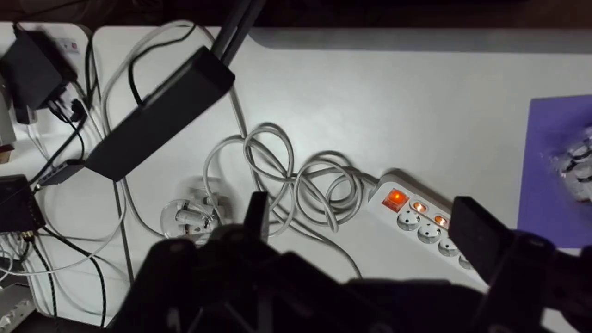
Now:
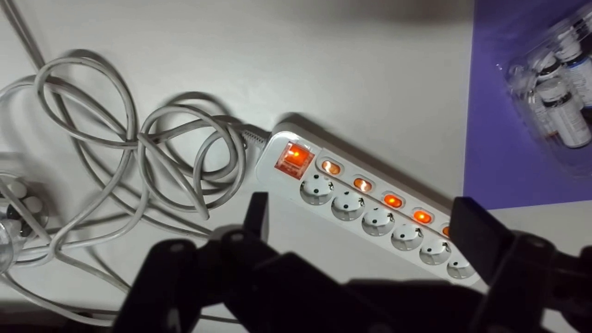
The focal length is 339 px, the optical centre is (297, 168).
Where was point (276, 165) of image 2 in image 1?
[383, 202]
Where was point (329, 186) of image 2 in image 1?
[416, 218]
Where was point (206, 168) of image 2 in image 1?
[332, 198]
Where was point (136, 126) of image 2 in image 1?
[292, 168]
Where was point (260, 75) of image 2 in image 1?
[376, 143]
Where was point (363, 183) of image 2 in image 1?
[442, 220]
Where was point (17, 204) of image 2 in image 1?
[217, 209]
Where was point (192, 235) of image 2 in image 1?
[317, 241]
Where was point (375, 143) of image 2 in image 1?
[452, 192]
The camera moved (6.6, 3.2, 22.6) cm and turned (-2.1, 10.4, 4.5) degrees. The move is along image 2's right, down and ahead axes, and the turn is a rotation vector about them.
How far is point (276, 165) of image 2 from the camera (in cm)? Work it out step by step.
Match in image 1: (383, 202)
Lens distortion: small
Without the rotation = (383, 202) rotated by (2.1, -10.4, -4.5) degrees = (321, 184)
Parallax in x = 321 - 276 = 45 px
Pixels from centre = 321 - 297 = 24 px
Depth = (focal length * move right - pixels from centre * move ahead) / parallax = (339 * 6.6 - 24 * 22.6) / 45 = (2237.4 - 542.4) / 45 = 1695 / 45 = 37.7 cm
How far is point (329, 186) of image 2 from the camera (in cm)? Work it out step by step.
Match in image 1: (416, 218)
Lens distortion: small
Without the rotation = (416, 218) rotated by (2.1, -10.4, -4.5) degrees = (353, 197)
Parallax in x = 353 - 329 = 24 px
Pixels from centre = 353 - 297 = 56 px
Depth = (focal length * move right - pixels from centre * move ahead) / parallax = (339 * 6.6 - 56 * 22.6) / 24 = (2237.4 - 1265.6) / 24 = 971.8 / 24 = 40.5 cm
